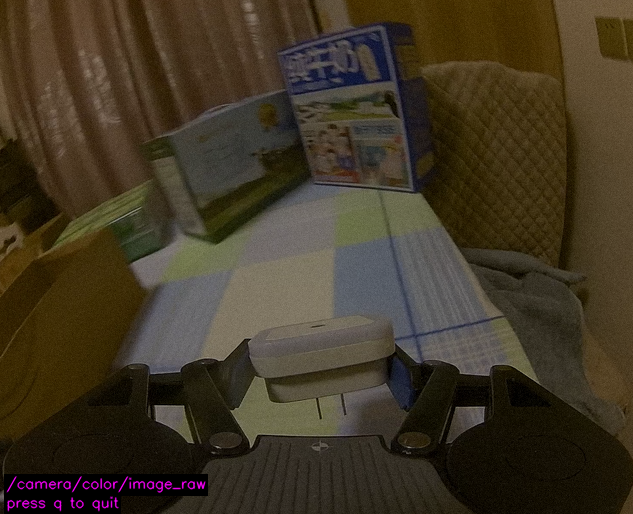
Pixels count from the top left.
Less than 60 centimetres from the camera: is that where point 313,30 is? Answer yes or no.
No
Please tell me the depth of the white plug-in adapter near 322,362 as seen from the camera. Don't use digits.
Eleven centimetres
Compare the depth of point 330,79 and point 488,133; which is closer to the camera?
Point 330,79
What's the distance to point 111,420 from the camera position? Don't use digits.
Five centimetres
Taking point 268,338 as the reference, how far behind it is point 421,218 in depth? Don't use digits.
Thirty-two centimetres
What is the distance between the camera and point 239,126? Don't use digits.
Fifty-two centimetres
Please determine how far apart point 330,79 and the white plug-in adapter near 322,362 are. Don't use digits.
Forty-nine centimetres
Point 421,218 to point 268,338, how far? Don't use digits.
Thirty-seven centimetres
